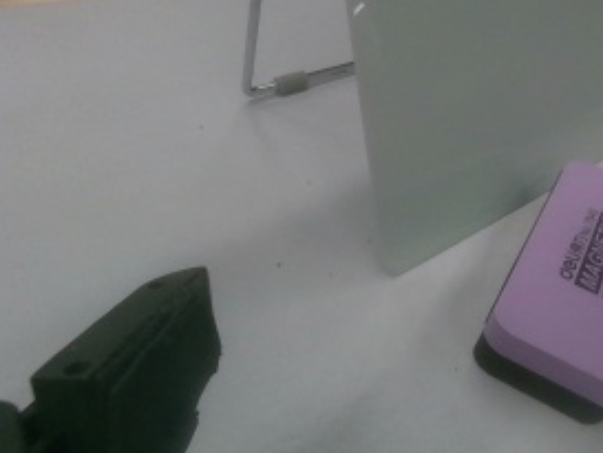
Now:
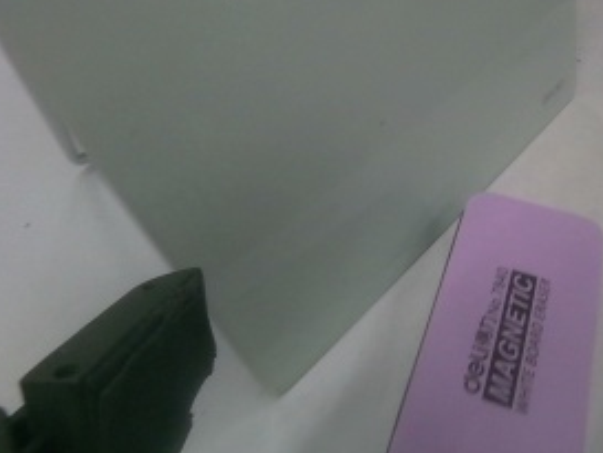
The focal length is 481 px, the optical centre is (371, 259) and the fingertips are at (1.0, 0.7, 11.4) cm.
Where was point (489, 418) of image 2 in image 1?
[579, 297]
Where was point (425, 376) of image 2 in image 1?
[528, 261]
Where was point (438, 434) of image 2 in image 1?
[537, 298]
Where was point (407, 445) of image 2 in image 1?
[512, 299]
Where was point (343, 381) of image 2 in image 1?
[445, 278]
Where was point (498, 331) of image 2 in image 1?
[588, 246]
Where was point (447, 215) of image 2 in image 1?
[539, 186]
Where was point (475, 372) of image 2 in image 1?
[569, 267]
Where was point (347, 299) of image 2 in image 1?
[457, 218]
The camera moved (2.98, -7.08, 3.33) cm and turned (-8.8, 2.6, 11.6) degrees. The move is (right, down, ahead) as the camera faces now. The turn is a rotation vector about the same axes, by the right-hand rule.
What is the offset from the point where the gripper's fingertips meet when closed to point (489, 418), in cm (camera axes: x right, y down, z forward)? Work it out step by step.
Match in image 1: (579, 297)
Lens distortion: small
Corrected for the turn = (579, 297) rotated by (8.8, -2.6, -11.6) degrees = (551, 183)
Parallax in y = 183 − 418 = -235 px
Pixels from centre = 183 − 259 = -76 px
Depth = (focal length × move down − pixels from centre × move ahead) ÷ parallax = (481 × (-7.08) − (-76) × 3.33) ÷ (-235) = (-3405.48 − (-253.08)) ÷ (-235) = -3152.4 ÷ (-235) = 13.4 cm
Right of the camera = (x − centre x) × depth ÷ focal length = (489 − 371) × 13.4 ÷ 481 = 3.3 cm
Down from the camera = (y − centre y) × depth ÷ focal length = (418 − 259) × 13.4 ÷ 481 = 4.4 cm
From the fingertips = (right, down, depth) − fingertips = (3.3, 4.4, 13.4) − (1.0, 0.7, 11.4) = (2.3, 3.7, 2.0) cm
Would the fingertips close on that exact spot? no
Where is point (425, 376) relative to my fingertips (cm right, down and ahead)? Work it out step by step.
Match in image 1: (528, 261)
Lens distortion: small
Corrected for the turn = (528, 261) rotated by (8.8, -2.6, -11.6) degrees = (496, 158)
Parallax in y = 158 − 376 = -218 px
Pixels from centre = 158 − 259 = -101 px
Depth = (focal length × move down − pixels from centre × move ahead) ÷ parallax = (481 × (-7.08) − (-101) × 3.33) ÷ (-218) = (-3405.48 − (-336.33)) ÷ (-218) = -3069.15 ÷ (-218) = 14.1 cm
Right of the camera = (x − centre x) × depth ÷ focal length = (425 − 371) × 14.1 ÷ 481 = 1.6 cm
Down from the camera = (y − centre y) × depth ÷ focal length = (376 − 259) × 14.1 ÷ 481 = 3.4 cm
From the fingertips = (right, down, depth) − fingertips = (1.6, 3.4, 14.1) − (1.0, 0.7, 11.4) = (0.6, 2.7, 2.7) cm
Would the fingertips close on that exact spot? no
